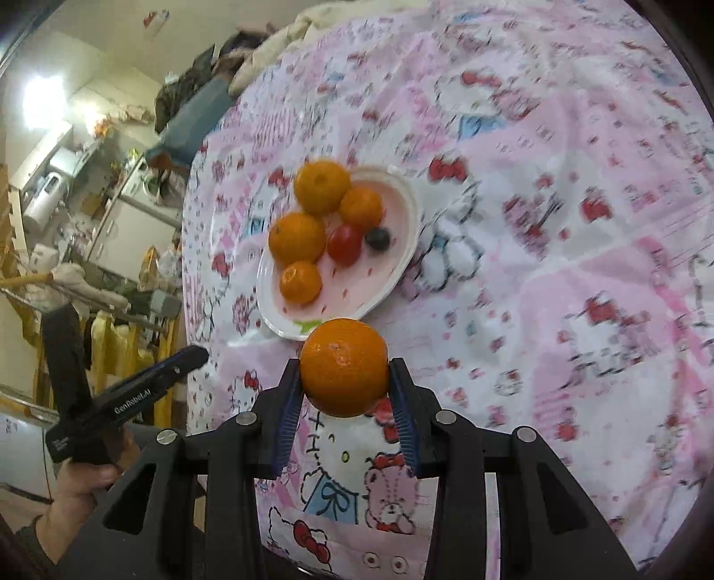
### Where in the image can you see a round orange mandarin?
[342, 367]

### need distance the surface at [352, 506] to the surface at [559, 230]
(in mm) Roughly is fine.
259 mm.

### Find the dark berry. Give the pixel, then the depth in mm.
[378, 239], 240 mm

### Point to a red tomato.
[345, 244]

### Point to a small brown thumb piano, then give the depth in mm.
I don't see the small brown thumb piano anywhere in the frame.

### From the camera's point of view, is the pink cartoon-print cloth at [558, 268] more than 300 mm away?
No.

